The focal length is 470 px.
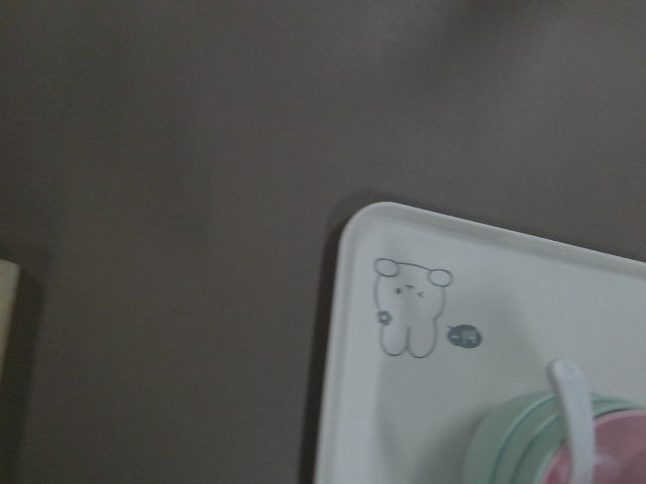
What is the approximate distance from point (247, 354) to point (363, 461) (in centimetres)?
10.1

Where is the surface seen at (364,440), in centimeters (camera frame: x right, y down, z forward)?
(2.6, 12.3, 29.6)

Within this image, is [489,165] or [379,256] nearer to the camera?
[379,256]

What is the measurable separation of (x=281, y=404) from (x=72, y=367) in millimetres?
117

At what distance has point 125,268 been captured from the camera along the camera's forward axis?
0.855 ft

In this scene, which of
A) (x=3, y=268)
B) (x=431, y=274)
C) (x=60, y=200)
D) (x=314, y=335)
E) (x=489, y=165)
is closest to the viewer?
(x=3, y=268)

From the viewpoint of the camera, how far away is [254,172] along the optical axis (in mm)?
290

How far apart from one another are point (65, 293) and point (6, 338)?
3.4 centimetres

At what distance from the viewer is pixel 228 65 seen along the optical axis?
291mm

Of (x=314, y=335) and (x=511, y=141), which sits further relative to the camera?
(x=511, y=141)

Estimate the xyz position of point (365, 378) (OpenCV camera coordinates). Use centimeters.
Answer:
(2.7, 8.6, 30.0)

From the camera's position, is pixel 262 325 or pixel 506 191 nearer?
pixel 262 325

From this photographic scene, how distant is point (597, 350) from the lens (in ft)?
1.20

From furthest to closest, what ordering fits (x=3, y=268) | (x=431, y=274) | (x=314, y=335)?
(x=431, y=274) > (x=314, y=335) > (x=3, y=268)

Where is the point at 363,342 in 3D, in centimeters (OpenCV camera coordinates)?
(2.6, 6.3, 30.1)

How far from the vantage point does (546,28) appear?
382mm

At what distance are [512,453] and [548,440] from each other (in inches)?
0.86

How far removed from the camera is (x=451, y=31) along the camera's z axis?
1.146ft

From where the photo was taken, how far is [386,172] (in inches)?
12.60

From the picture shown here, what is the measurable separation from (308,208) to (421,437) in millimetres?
168

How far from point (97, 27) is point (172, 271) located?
0.478ft

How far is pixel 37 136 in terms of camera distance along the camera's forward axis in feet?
0.83

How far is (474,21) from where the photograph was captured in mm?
357
